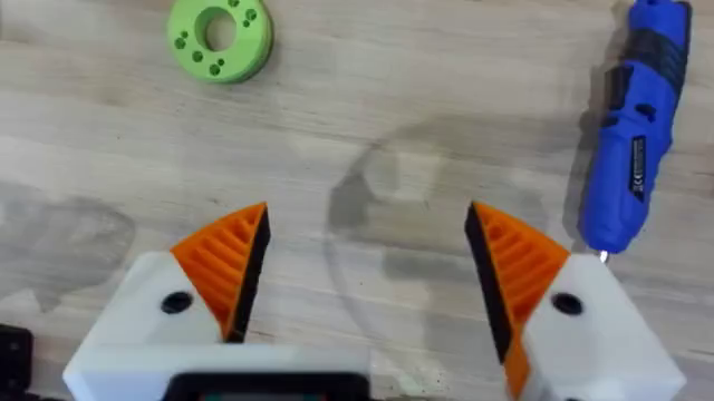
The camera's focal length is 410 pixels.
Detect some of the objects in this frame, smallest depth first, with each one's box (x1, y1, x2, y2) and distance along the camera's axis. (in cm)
- blue electric screwdriver: [580, 0, 692, 260]; 31.8 cm
- green plastic ring: [167, 0, 273, 82]; 35.5 cm

